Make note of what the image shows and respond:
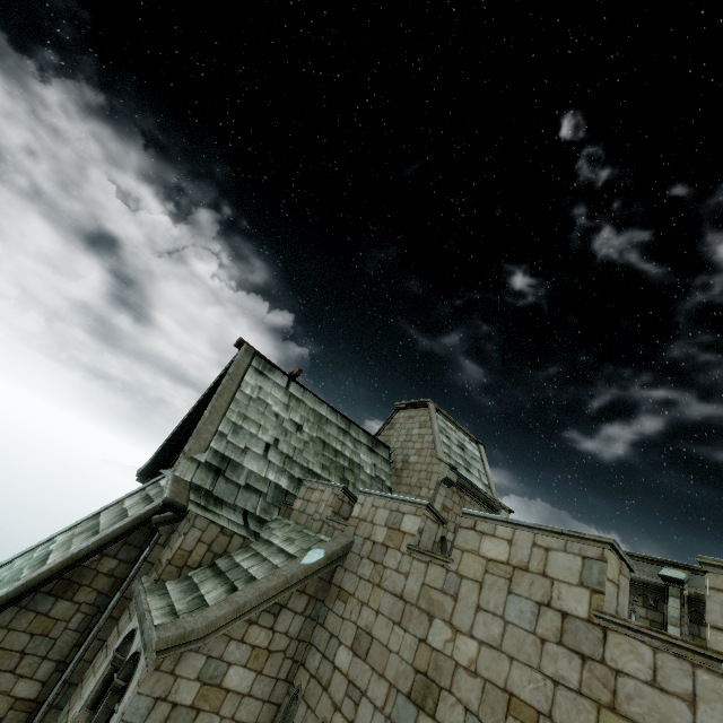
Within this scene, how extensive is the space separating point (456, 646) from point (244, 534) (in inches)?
243

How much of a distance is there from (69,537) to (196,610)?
6.32 metres

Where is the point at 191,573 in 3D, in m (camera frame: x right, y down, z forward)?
(-4.08, 5.08, 8.67)

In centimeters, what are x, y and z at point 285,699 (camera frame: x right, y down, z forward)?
(-144, 638, 682)

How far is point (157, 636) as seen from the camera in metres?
5.86

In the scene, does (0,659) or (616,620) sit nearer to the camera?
(616,620)

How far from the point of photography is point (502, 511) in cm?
1583

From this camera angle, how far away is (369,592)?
6.86m

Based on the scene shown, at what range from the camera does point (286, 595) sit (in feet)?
23.7

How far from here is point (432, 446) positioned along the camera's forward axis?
1596 centimetres

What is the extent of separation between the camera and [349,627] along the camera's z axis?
265 inches

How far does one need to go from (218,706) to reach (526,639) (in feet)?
17.9

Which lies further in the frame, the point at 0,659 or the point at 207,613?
the point at 0,659

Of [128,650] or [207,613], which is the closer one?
[207,613]

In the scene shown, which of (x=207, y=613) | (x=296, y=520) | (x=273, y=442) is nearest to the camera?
(x=207, y=613)

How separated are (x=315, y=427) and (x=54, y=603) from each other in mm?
8909

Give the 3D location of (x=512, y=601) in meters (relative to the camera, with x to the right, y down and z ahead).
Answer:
(2.07, 3.29, 4.96)

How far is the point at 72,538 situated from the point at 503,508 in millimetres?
15461

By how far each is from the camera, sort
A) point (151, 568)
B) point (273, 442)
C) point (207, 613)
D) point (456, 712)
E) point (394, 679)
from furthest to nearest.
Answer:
point (273, 442) → point (151, 568) → point (207, 613) → point (394, 679) → point (456, 712)

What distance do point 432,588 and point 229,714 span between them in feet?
14.0

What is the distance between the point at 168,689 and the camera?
5.90 m

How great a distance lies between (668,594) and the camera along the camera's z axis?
1325 cm

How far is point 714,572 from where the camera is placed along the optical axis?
3709 mm
